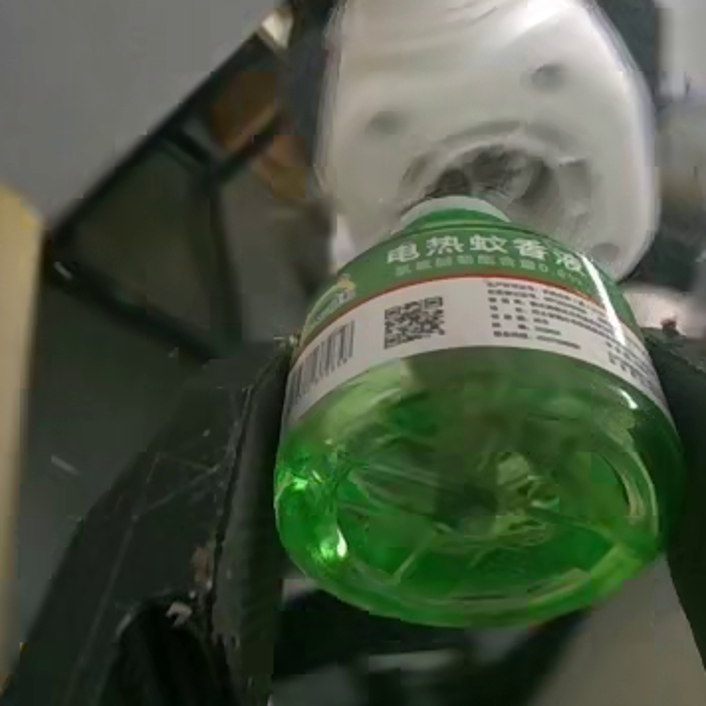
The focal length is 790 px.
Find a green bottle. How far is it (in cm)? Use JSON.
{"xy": [482, 457], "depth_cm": 7.8}
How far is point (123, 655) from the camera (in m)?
0.056
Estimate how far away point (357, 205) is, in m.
0.126
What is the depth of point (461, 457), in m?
0.078
